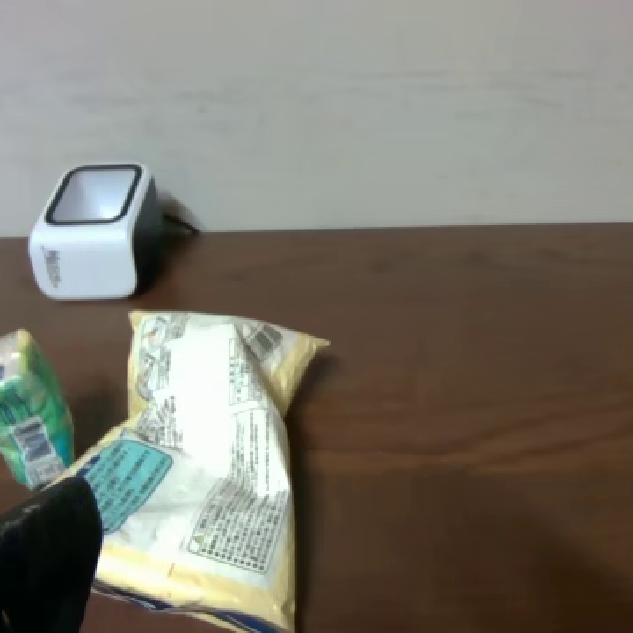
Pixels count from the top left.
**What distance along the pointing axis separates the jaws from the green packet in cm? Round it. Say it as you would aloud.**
seventeen centimetres

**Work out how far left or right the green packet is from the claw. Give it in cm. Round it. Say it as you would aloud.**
eighteen centimetres to the left

